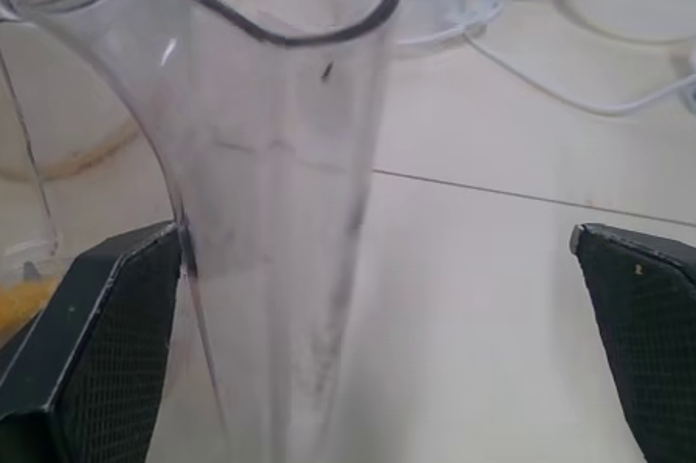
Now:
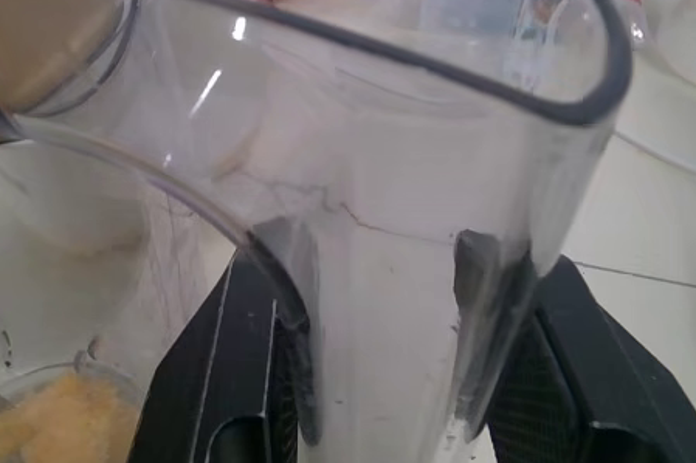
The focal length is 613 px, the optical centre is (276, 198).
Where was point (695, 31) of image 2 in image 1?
out of view
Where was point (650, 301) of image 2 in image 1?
[520, 215]
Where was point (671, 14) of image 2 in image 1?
out of view
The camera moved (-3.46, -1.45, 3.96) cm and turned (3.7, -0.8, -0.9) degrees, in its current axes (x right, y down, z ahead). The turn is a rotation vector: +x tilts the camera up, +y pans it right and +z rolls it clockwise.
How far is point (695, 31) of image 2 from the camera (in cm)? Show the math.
Match in image 1: out of view, so can't triangulate
Depth by eye ≈ 37.2 cm
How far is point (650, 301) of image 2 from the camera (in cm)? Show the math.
Match in image 1: (520, 215)
Lens distortion: small
Without the rotation = (520, 215) rotated by (-3.7, 0.8, 0.9) degrees = (530, 259)
Disparity in x = 530 - 650 = -120 px
Pixels from centre = 530 - 276 = 254 px
Depth = (focal length * move right - pixels from centre * move ahead) / disparity = (613 * (-3.46) - 254 * 3.96) / (-120) = (-2120.98 - 1005.84) / (-120) = -3126.82 / (-120) = 26.1 cm
